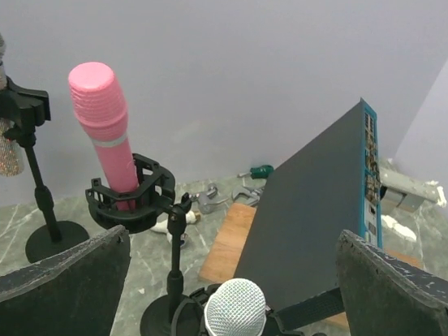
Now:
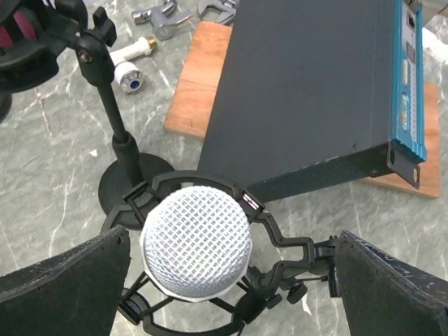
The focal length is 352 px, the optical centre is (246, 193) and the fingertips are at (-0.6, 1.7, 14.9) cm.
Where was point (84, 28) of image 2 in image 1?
[173, 203]
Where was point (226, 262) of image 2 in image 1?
[252, 314]
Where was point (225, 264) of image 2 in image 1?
[253, 316]
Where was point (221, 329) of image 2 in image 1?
out of view
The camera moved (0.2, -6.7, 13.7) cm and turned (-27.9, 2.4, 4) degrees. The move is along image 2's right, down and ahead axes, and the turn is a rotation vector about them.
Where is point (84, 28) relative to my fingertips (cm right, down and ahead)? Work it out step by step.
Same point in image 1: (173, 203)
Lens distortion: small
Corrected for the turn = (173, 203) rotated by (27.9, -2.4, -4) degrees = (143, 25)
Shift in x = 143 - 84 = 59 px
Pixels from centre = 143 - 246 = -103 px
Depth = (focal length × move right - pixels from centre × move ahead) / shift = (352 × 0.2 - (-103) × 13.7) / 59 = (70.4 - (-1411.1)) / 59 = 1481.5 / 59 = 25.1 cm
Right of the camera ≈ -11.8 cm
Down from the camera ≈ -11.9 cm
From the fingertips = (right, down, depth) - fingertips = (-11.8, -11.9, 25.1) - (-0.6, 1.7, 14.9) = (-11.2, -13.6, 10.2) cm
Between the fingers? no
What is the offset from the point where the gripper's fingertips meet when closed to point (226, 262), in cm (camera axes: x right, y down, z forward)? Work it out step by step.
Same point in image 1: (252, 314)
Lens distortion: small
Corrected for the turn = (252, 314) rotated by (27.9, -2.4, -4) degrees = (239, 138)
Shift in y = 138 - 262 = -124 px
Pixels from centre = 138 - 193 = -55 px
Depth = (focal length × move down - pixels from centre × move ahead) / shift = (352 × (-6.7) - (-55) × 13.7) / (-124) = (-2358.4 - (-753.5)) / (-124) = -1604.9 / (-124) = 12.9 cm
Right of the camera = (x - centre x) × depth / focal length = (226 - 246) × 12.9 / 352 = -0.7 cm
Down from the camera = (y - centre y) × depth / focal length = (262 - 193) × 12.9 / 352 = 2.5 cm
From the fingertips = (right, down, depth) - fingertips = (-0.7, 2.5, 12.9) - (-0.6, 1.7, 14.9) = (-0.1, 0.8, -2.0) cm
Between the fingers? yes
